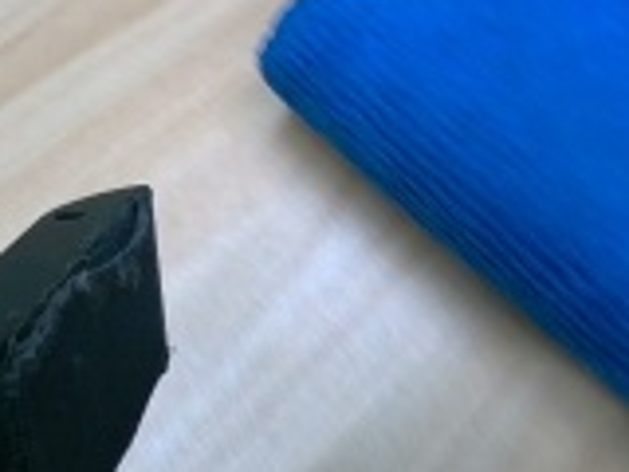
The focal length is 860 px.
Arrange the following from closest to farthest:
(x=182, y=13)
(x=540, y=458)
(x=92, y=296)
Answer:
1. (x=92, y=296)
2. (x=540, y=458)
3. (x=182, y=13)

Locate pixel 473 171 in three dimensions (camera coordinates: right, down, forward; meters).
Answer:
(0.026, -0.010, 0.136)

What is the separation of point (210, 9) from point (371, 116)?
0.176 ft

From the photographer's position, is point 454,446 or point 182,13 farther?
point 182,13

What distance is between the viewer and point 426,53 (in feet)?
0.47

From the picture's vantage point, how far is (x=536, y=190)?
0.13 metres

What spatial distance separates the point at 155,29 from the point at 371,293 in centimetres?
7.5

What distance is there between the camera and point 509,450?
127mm

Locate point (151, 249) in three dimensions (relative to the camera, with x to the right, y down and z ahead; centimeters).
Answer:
(-1.8, 0.2, 10.0)

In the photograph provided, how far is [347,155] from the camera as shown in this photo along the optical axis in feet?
0.49

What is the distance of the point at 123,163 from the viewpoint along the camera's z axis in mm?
163

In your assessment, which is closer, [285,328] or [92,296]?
[92,296]

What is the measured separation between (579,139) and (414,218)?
0.03 metres

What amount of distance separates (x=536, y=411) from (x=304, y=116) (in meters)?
0.07

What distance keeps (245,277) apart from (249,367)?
0.054ft

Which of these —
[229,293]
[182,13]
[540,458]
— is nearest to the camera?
[540,458]

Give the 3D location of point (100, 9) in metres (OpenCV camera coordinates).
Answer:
(-0.044, -0.047, 0.183)

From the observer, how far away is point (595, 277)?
0.412 feet

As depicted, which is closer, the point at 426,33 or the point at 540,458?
the point at 540,458

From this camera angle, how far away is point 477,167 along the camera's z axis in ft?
0.44

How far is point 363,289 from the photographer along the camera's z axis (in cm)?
14.4

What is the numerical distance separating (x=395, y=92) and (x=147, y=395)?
6.9 cm

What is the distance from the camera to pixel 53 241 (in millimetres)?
91
